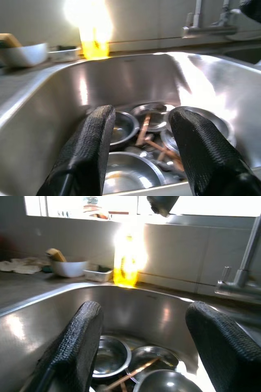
In the real scene, the spot at pixel (39, 278) and the bowls at (110, 355) are separated by 0.331 meters, point to point.
In this image, the depth of the spot at pixel (128, 325) is roughly 0.549 meters.
The offset in depth of the spot at pixel (108, 381) relative to the spot at pixel (19, 355) is 0.057 meters.
Out of the spot at pixel (245, 315) and the bowls at (110, 355), the one further from the camera is the bowls at (110, 355).
The distance of the spot at pixel (245, 315) from the spot at pixel (108, 381) is about 0.366 meters.
Seen from the camera, the spot at pixel (39, 278) lies at a depth of 0.531 meters.
